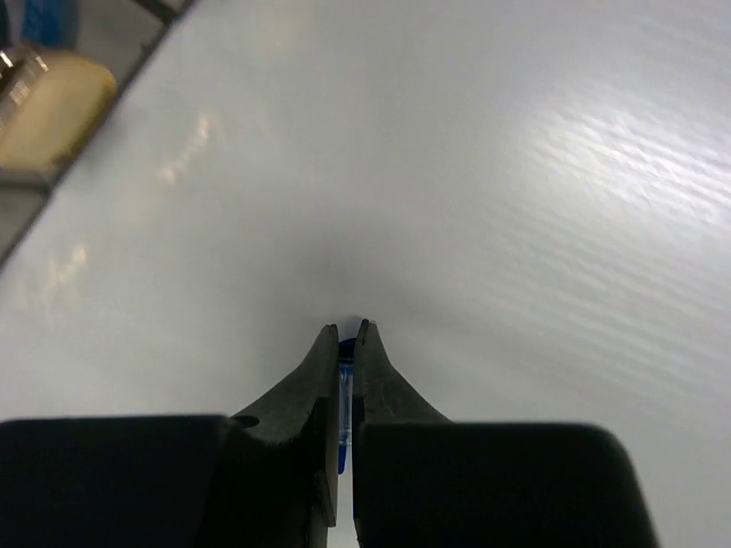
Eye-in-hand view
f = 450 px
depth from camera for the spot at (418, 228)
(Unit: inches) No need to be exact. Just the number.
6
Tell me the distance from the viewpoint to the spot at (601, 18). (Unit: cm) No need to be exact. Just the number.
13
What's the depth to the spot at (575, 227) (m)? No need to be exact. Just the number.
0.14
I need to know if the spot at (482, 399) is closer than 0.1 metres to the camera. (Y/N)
N.
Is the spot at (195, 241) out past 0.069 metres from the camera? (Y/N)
Y.
